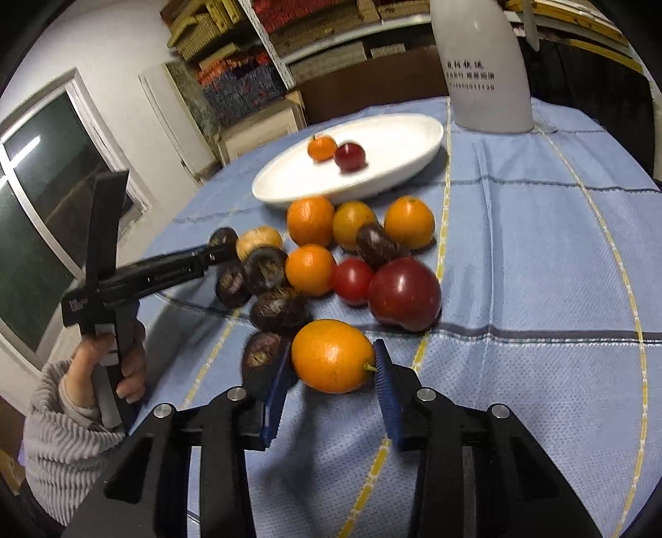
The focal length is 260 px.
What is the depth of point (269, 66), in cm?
97.6
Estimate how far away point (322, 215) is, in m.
0.195
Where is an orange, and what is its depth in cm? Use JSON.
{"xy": [332, 351], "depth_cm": 10.9}
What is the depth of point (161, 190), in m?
1.130
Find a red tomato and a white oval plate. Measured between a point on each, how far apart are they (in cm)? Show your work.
Red tomato: at (352, 277), depth: about 15.4 cm
White oval plate: at (401, 144), depth: about 30.6 cm
Gap in the image plane: about 20.4 cm
Depth gap = 30.6 - 15.4 = 15.2 cm
Distance = sqrt(gap in the image plane^2 + depth gap^2) = sqrt(20.4^2 + 15.2^2) = 25.4 cm
